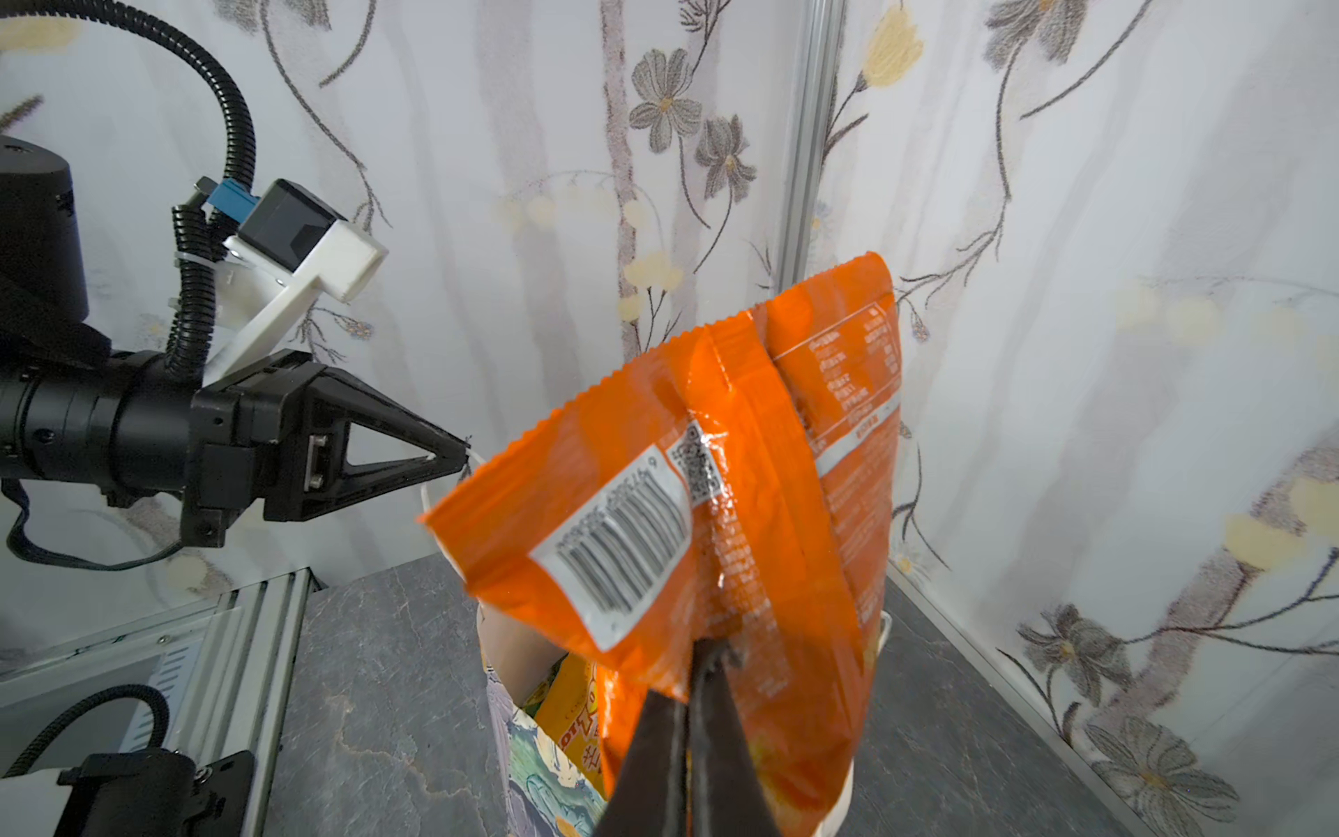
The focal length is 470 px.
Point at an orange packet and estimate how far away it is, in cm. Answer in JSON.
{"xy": [653, 527], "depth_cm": 8.2}
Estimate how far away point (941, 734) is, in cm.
49.3
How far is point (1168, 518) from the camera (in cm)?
40.1
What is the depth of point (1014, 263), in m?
0.466
